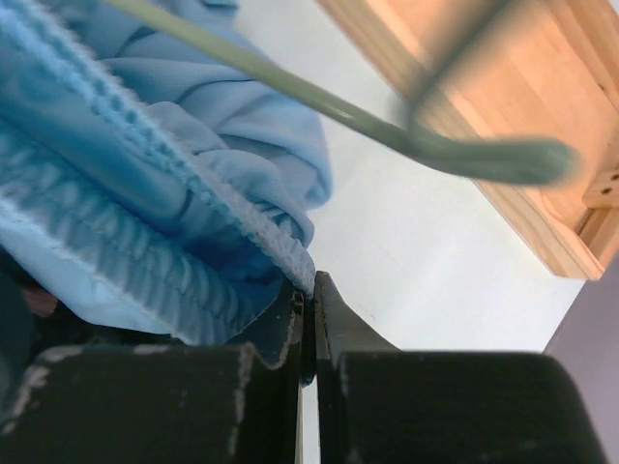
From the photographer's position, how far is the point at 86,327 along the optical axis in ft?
0.602

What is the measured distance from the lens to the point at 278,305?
105 millimetres

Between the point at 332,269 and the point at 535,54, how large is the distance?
34.6 cm

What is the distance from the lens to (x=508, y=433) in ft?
0.099

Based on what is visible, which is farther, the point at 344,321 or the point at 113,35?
the point at 113,35

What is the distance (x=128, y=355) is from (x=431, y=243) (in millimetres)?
384

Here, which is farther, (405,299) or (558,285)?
(558,285)

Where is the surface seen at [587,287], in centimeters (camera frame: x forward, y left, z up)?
(47.0, -34.4, -6.7)

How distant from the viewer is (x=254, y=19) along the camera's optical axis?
0.333m

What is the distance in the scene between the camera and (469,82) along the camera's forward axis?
40.2 centimetres

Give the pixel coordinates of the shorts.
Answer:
(145, 194)

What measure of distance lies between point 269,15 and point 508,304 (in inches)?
15.32

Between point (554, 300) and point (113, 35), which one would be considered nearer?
point (113, 35)

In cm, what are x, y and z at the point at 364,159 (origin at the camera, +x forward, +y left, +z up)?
(36.7, -4.9, 7.3)

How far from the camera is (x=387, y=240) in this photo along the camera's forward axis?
1.233 ft

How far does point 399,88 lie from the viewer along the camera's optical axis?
0.372 meters

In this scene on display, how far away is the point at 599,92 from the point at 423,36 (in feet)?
0.840

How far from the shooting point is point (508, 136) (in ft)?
1.375
